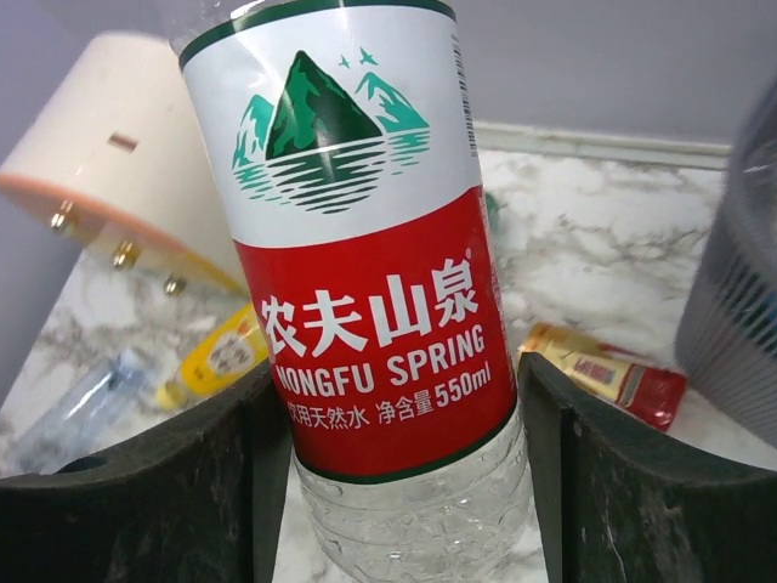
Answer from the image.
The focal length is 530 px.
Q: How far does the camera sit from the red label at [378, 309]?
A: Roughly 10.0 cm.
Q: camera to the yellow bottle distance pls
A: Roughly 55.3 cm.
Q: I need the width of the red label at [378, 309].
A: Roughly 5.0 cm.
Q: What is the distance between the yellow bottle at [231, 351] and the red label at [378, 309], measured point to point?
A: Roughly 50.0 cm.
